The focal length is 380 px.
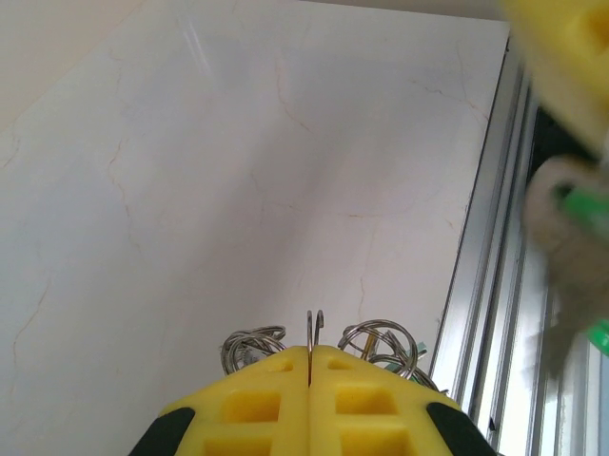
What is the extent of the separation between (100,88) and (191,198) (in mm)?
315

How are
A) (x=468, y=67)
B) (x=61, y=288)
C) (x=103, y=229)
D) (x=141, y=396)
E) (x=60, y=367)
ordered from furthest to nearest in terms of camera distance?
(x=468, y=67) > (x=103, y=229) > (x=61, y=288) > (x=60, y=367) > (x=141, y=396)

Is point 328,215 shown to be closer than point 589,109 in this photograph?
No

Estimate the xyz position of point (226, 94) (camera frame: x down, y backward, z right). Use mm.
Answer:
(-205, -574, -120)

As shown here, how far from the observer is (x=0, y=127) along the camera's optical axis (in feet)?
1.922

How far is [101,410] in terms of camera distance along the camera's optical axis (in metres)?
0.349

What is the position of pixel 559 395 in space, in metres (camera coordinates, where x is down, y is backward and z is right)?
(0.143, -0.315, 0.217)

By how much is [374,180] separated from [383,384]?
399mm

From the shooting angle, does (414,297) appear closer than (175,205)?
Yes

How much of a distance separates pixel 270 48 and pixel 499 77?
1.174 ft

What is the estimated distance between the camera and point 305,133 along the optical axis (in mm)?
510

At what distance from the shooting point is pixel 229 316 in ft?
1.260

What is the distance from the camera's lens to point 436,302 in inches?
14.49

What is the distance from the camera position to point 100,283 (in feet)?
1.385

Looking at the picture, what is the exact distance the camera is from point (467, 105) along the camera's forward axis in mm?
504

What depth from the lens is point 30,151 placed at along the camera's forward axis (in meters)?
0.556

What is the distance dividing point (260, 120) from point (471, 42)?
0.352 metres

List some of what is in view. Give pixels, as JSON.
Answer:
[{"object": "keyring", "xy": [308, 333]}]
